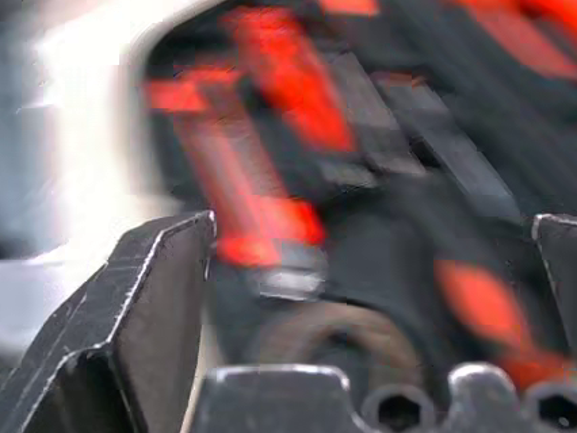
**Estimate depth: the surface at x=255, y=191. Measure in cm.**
It's about 23.2 cm away.

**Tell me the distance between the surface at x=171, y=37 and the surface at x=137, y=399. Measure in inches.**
Around 10.3 in, point to point.

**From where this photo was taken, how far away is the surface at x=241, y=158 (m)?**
Maybe 0.243 m.

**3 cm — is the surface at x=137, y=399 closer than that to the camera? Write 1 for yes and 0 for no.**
0

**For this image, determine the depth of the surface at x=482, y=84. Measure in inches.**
Approximately 8.6 in.

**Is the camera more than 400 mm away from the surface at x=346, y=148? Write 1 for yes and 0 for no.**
0

